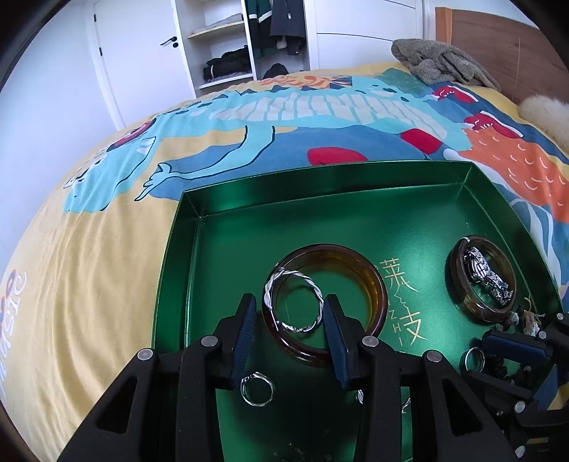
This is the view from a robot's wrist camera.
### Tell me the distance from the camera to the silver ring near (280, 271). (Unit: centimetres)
13.4

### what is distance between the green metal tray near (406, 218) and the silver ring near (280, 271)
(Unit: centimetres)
11.9

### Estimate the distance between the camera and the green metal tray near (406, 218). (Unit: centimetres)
16.9

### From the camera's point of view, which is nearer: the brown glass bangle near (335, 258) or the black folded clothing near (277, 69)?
brown glass bangle

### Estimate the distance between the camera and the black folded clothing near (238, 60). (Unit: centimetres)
98.0

